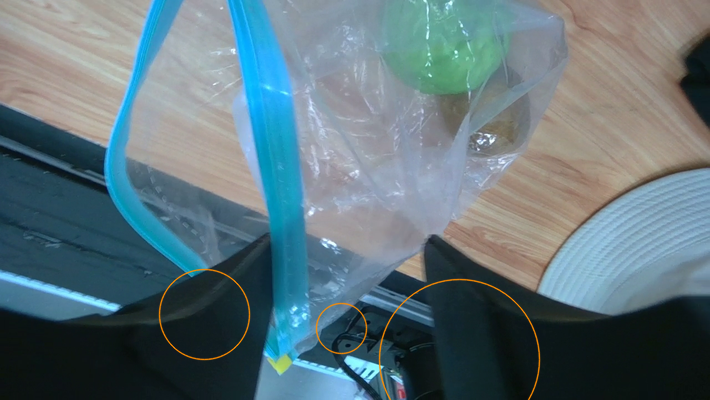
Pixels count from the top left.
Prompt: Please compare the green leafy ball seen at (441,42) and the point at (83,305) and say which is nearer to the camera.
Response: The green leafy ball seen at (441,42).

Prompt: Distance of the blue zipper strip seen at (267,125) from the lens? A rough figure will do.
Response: Approx. 4 inches.

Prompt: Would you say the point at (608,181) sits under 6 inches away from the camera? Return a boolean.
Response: False

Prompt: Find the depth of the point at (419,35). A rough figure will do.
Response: Approx. 9 inches.

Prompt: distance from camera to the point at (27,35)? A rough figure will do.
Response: Approx. 9 inches.

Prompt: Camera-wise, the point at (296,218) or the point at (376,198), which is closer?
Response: The point at (296,218).

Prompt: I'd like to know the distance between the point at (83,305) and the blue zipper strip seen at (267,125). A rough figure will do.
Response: Approx. 14 inches.

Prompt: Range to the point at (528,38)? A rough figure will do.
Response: Approx. 10 inches.

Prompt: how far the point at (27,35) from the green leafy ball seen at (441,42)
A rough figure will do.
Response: Approx. 11 inches.

